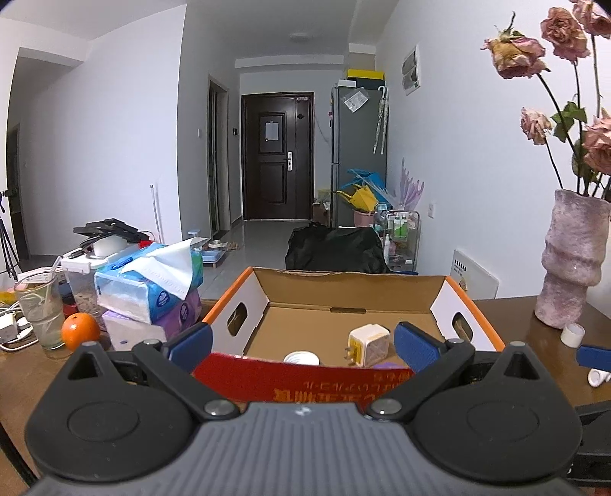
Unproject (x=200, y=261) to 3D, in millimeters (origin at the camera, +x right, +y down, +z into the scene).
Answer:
(-150, 11, 395)

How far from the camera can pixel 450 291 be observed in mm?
396

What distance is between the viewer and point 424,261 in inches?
69.80

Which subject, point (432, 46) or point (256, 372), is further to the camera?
point (432, 46)

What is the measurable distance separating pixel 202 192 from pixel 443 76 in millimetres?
2649

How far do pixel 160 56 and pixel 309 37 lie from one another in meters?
1.997

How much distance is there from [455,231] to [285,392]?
1.378 metres

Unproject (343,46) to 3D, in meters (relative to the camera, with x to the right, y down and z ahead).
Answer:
(0.534, -2.902, 3.182)

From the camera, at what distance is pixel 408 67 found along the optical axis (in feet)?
5.699

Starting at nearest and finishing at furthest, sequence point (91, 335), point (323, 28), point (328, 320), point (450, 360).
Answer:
1. point (450, 360)
2. point (91, 335)
3. point (328, 320)
4. point (323, 28)

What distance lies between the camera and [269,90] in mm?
4020

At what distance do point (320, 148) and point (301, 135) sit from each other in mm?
371

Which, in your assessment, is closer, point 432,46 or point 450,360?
point 450,360

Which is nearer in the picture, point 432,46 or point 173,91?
point 432,46

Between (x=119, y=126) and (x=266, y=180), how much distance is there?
2.638 metres

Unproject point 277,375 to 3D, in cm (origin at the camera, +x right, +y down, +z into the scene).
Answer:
(-2.5, 11.0, 24.4)

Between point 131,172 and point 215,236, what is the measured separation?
1495 mm

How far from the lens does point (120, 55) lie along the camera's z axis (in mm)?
1918

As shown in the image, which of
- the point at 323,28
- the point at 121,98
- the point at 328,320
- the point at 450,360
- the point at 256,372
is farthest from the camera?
the point at 323,28

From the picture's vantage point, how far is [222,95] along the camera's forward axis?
3.447 meters

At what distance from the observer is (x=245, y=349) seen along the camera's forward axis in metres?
0.359

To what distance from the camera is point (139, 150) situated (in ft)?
7.382

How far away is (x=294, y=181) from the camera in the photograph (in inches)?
177.57
